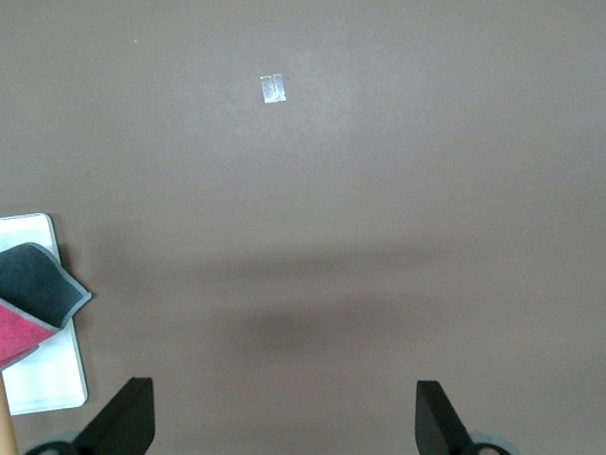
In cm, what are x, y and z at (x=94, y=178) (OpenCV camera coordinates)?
(-24.5, -5.8, 52.5)

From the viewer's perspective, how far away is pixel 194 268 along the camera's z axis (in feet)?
1.766

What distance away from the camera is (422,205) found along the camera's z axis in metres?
0.523

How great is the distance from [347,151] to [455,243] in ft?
0.557

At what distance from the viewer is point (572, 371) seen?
1.802 feet

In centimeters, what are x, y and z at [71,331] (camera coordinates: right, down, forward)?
(-28.3, 12.7, 54.9)

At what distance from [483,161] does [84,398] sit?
567 mm

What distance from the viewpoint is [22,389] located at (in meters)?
0.560

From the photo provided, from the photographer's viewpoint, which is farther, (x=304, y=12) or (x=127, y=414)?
(x=304, y=12)

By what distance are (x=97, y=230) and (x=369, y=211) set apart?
0.324m

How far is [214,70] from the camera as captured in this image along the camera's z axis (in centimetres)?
50.4

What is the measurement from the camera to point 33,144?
52.0cm

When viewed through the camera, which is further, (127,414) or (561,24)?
(561,24)

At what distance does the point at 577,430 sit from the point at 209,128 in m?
0.596

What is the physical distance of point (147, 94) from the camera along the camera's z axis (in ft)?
1.670

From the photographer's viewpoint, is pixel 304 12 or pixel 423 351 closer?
pixel 304 12

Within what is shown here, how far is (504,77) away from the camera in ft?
1.639

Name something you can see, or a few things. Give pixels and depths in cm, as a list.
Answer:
- thin wooden stick (1, 434): 45.6 cm
